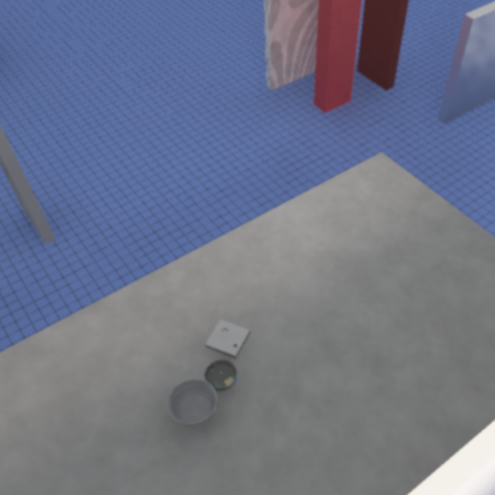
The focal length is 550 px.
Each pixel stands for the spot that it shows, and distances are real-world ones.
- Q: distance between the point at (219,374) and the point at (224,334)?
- 9 centimeters.
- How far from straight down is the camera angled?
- 42°.
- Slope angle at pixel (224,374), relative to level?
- 1°.
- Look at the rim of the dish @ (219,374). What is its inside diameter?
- 6 centimeters.
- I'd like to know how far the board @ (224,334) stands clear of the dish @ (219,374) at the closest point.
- 2 centimeters.
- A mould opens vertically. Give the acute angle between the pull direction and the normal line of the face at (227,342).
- 1°.
